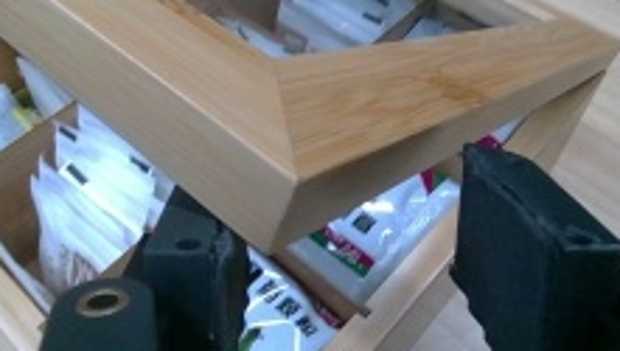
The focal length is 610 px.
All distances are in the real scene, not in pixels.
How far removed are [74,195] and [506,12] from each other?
0.625ft

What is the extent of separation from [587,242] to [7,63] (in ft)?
0.913

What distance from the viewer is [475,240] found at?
9.1 cm

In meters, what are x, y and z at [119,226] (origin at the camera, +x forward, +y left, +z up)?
(0.215, 0.067, -0.018)

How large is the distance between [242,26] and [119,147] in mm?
78

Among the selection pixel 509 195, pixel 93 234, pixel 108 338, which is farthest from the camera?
pixel 93 234

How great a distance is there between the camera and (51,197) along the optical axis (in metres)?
0.222

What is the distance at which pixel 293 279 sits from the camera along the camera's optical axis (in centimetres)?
20.8

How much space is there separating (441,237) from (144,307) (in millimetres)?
143

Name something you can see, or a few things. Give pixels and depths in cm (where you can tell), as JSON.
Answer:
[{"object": "lid", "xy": [267, 91]}, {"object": "tea bags", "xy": [102, 200], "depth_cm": 22.1}]

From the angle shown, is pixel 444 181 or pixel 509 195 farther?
pixel 444 181

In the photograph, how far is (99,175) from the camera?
0.225 meters

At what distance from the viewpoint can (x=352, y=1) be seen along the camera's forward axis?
0.291m

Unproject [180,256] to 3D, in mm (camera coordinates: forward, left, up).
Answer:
(72, 15, -10)

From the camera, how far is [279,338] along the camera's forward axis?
194mm

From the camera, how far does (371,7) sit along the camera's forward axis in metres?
0.290

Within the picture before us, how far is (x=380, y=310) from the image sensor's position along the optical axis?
18.3 centimetres
